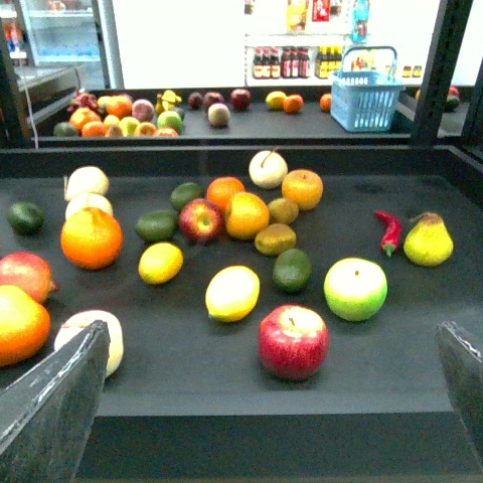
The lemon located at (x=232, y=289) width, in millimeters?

74mm

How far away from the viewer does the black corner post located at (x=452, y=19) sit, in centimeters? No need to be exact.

100cm

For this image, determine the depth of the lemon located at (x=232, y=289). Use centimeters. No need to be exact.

56cm

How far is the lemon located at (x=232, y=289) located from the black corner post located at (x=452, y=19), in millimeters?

947mm

